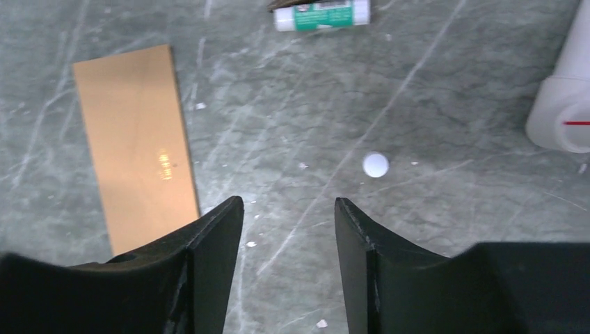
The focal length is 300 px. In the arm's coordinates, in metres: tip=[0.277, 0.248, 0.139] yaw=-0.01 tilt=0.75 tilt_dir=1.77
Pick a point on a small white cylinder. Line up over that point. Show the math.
Small white cylinder: pixel (330, 13)
Spot straight below the gripper: (323, 166)
Offset right in the picture ≈ 0.009 m
Offset up in the picture ≈ 0.125 m
Picture right, in the arm's axes = (cos(yaw), sin(yaw)) = (cos(-0.01), sin(-0.01)) = (1.000, -0.010)
Picture up, in the arm's axes = (-sin(yaw), cos(yaw)) = (0.010, 1.000)
Move = offset right × picture right + offset up × picture up = 0.009 × (1.000, -0.010) + 0.125 × (0.010, 1.000) = (0.010, 0.125) m
Target = tip + move = (0.277, 0.248) + (0.010, 0.125) = (0.287, 0.373) m
Length of the move = √(0.010² + 0.125²) = 0.125 m
Lined up to begin with (within 0.02 m)? 0.125 ≥ 0.02, so no
